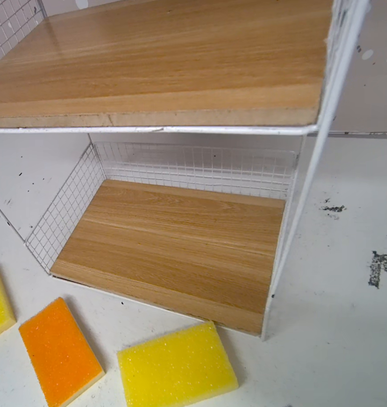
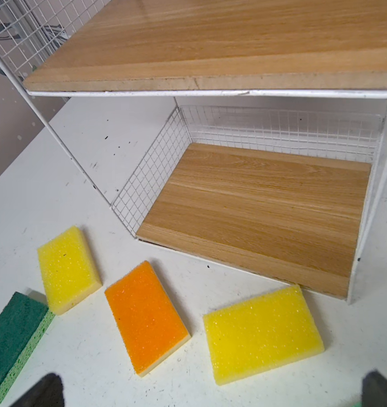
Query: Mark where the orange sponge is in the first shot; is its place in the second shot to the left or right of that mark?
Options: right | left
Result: right
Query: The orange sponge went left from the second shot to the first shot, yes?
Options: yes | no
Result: yes
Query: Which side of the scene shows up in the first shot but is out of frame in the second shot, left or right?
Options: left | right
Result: right
